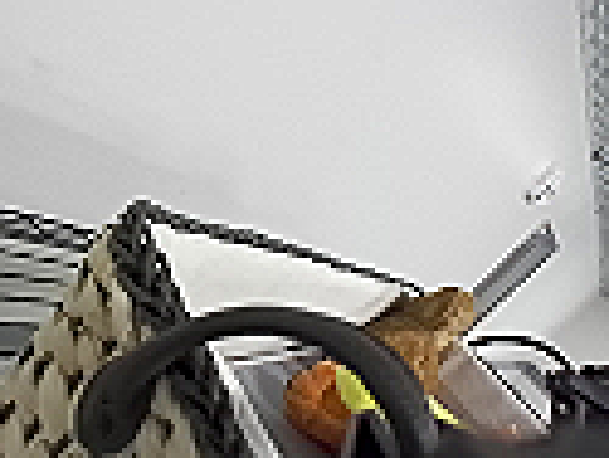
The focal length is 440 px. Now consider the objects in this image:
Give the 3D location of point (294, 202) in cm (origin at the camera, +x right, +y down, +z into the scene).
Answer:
(-1.5, -4.2, 69.2)

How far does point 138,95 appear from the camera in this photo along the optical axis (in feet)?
1.481

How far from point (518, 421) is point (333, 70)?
46.1 cm

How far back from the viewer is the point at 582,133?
117.1cm

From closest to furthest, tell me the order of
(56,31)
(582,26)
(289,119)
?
1. (56,31)
2. (289,119)
3. (582,26)

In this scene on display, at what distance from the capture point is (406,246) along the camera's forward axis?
1.005 metres

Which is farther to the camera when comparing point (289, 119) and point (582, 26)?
point (582, 26)

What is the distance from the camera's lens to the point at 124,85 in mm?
437

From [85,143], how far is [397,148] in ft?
1.579

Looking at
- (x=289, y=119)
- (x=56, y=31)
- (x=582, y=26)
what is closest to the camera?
(x=56, y=31)

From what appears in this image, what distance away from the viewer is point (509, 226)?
128.8 cm

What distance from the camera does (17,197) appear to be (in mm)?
451

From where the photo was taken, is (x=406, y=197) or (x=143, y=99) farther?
(x=406, y=197)

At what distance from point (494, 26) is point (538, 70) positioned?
0.231 metres

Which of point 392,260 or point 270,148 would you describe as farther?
point 392,260

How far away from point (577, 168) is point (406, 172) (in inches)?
31.79

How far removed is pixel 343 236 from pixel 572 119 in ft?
2.287

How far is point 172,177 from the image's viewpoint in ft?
1.778

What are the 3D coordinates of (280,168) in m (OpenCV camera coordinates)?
(-0.034, -0.086, 0.623)

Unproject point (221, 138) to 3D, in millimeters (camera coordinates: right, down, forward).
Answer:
(-102, -111, 540)

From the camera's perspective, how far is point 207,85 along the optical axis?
1.587 feet

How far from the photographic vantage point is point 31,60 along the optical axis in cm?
38.2

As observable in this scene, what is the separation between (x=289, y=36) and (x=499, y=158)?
2.178 feet
